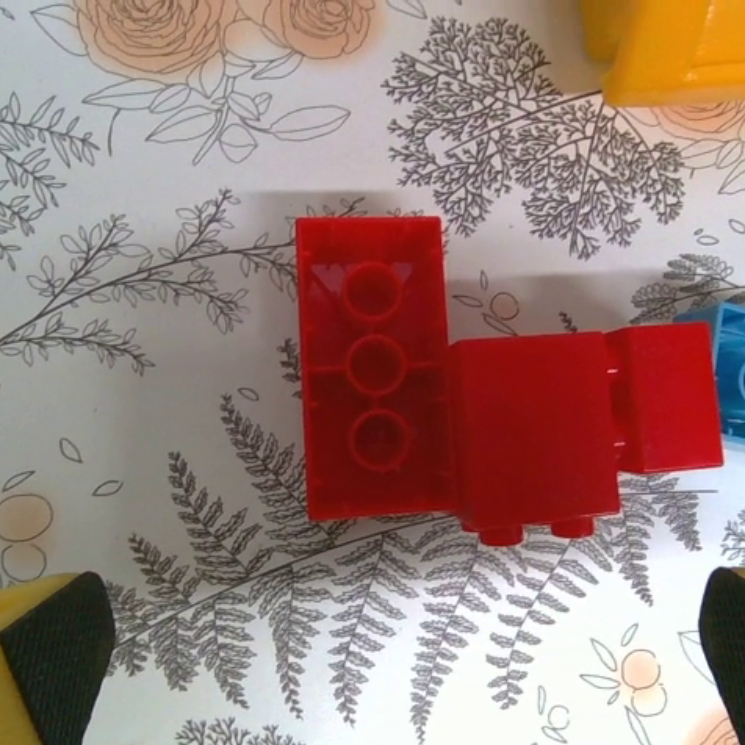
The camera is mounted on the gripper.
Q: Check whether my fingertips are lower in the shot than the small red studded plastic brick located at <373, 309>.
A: Yes.
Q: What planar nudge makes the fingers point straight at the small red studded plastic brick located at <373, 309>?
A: The gripper is lined up with the small red studded plastic brick located at <373, 309> once it moves 0.006 m left and 0.027 m up.
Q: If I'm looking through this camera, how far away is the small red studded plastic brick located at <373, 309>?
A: In this image, the depth of the small red studded plastic brick located at <373, 309> is roughly 0.133 m.
